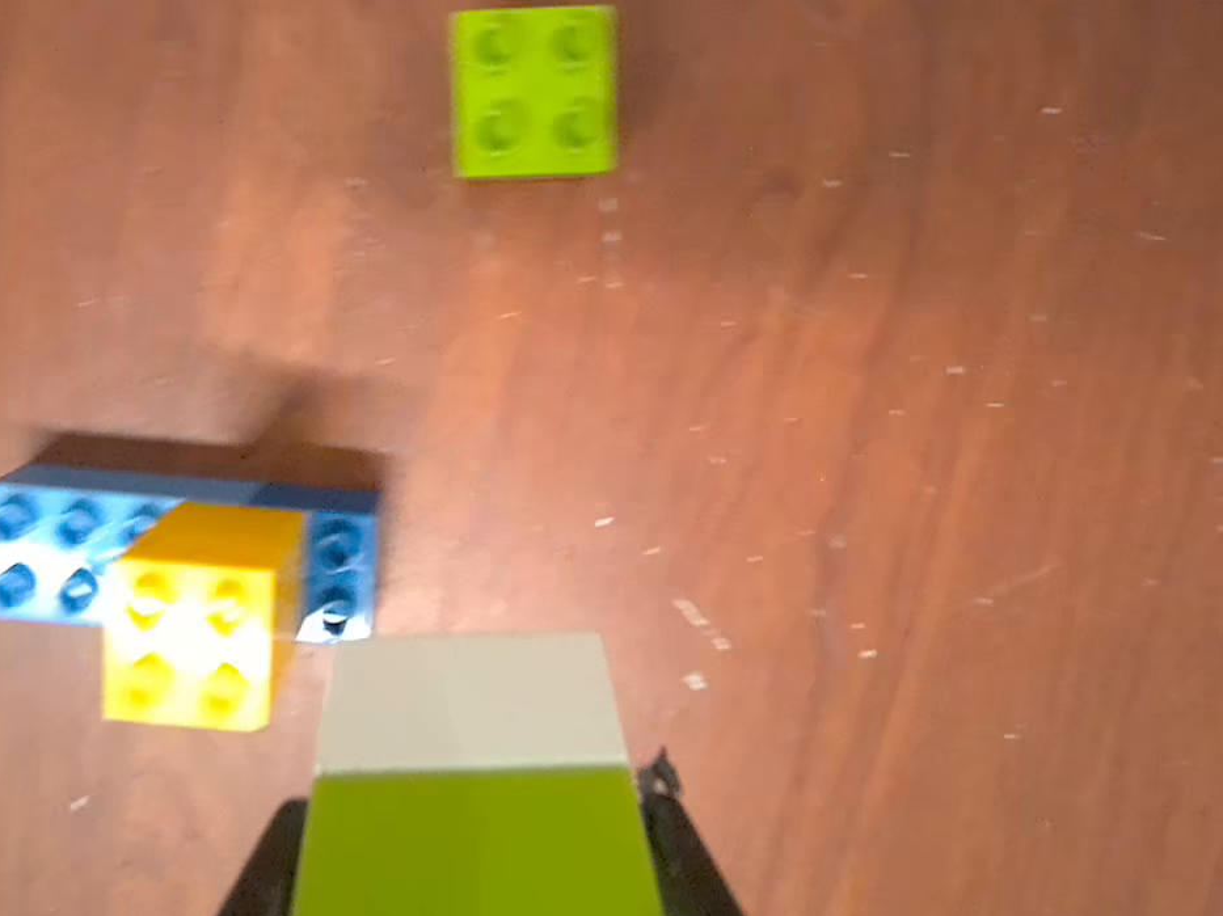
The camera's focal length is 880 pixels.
**Looking through the camera, which side of the yellow brick near 205,613 does the lime green brick near 536,62 not sit on, right or left?**
left

**If the robot turned its wrist camera as little as possible so that the yellow brick near 205,613 just slipped out of view, would it turn right or left?**
right

